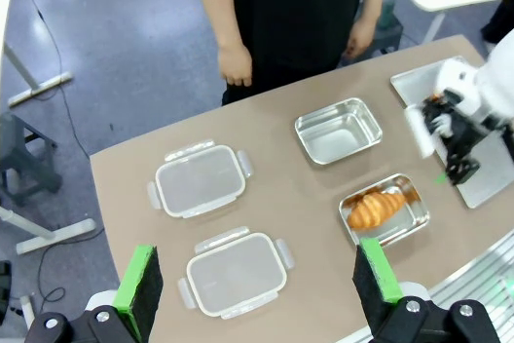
The estimated length of the container at x=201, y=177 is 0.237 metres.
The camera is separated from the container at x=201, y=177 by 0.779 metres.
From the lens, the bread is about 0.706 metres away.
